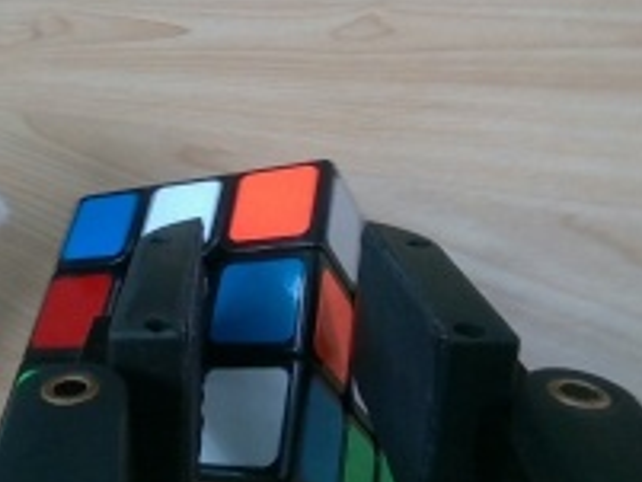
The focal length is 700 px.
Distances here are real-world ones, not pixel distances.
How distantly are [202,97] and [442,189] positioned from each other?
0.312 feet

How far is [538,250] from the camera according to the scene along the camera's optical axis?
0.518ft

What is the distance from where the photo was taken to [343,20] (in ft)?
0.741

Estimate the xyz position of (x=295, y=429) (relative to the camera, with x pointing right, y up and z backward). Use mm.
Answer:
(-3, -24, -87)

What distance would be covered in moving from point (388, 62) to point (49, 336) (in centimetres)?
14.0

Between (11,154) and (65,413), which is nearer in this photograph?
(65,413)

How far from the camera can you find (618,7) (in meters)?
0.189

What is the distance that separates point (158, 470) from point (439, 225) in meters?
0.108

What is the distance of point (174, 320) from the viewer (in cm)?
7.5

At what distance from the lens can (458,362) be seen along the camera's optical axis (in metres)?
0.076

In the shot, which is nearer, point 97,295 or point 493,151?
point 97,295

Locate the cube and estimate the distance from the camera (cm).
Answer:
(263, 349), 9.4 cm

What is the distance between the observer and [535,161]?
0.171 m

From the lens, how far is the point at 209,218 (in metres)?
0.121

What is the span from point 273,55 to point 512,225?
10.5 centimetres

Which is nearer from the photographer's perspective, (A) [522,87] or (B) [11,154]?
(A) [522,87]

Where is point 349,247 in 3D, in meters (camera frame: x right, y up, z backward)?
(0.004, -0.001, -0.120)

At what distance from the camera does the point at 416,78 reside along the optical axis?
0.657 ft
